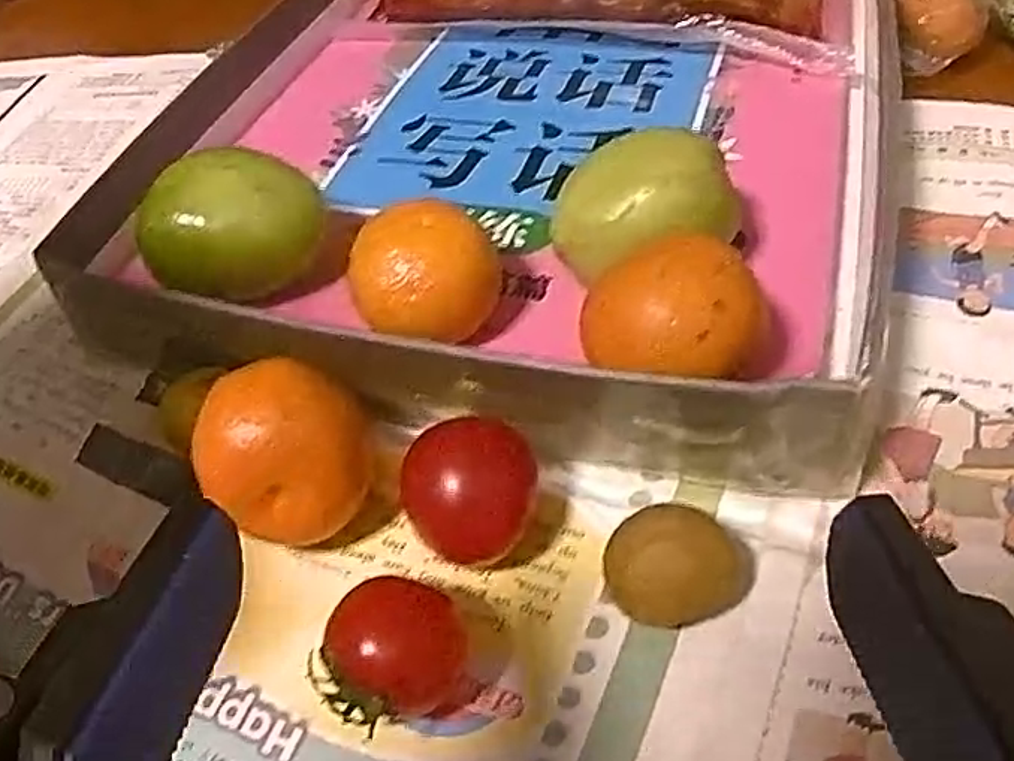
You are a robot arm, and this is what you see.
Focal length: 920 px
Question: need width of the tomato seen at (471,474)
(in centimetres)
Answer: 2.8 cm

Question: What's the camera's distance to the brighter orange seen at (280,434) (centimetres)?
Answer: Approximately 18.5 cm.

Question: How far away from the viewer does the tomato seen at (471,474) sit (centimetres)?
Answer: 18.3 cm, roughly.

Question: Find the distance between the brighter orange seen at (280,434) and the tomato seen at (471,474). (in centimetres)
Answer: They're about 4.1 cm apart.

